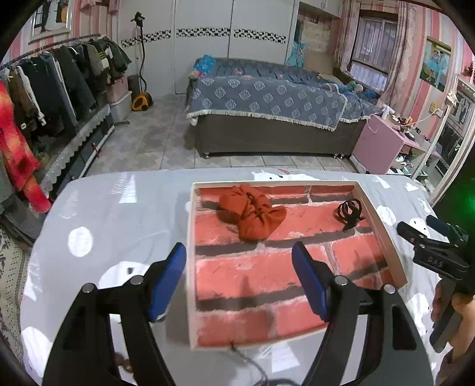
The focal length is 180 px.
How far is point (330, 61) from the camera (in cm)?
250.4
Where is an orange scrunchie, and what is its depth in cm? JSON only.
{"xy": [252, 212], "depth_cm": 26.1}
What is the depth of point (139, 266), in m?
0.213
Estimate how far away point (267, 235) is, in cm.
24.6
